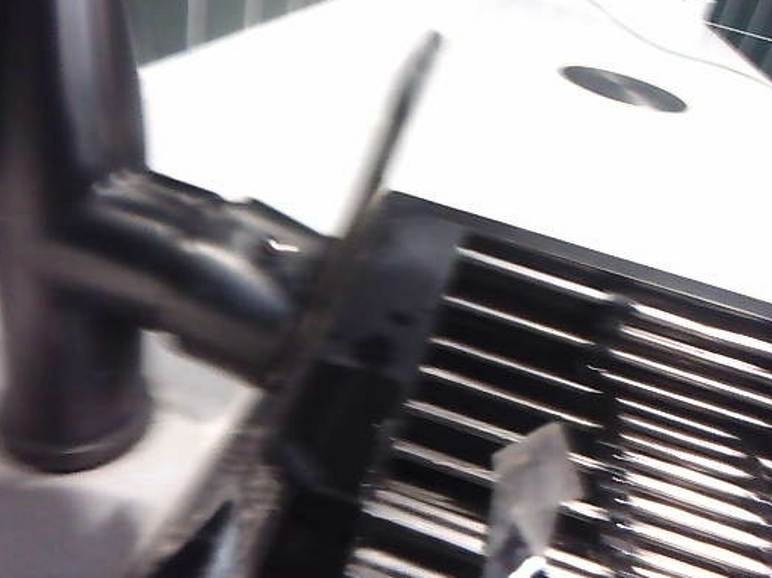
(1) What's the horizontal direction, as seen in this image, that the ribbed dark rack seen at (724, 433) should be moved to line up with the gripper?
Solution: Left.
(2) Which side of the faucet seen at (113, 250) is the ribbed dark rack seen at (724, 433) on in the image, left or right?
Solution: Right.
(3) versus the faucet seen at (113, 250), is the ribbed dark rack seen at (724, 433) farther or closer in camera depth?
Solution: Farther.
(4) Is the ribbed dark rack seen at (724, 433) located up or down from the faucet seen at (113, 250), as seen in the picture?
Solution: Down.
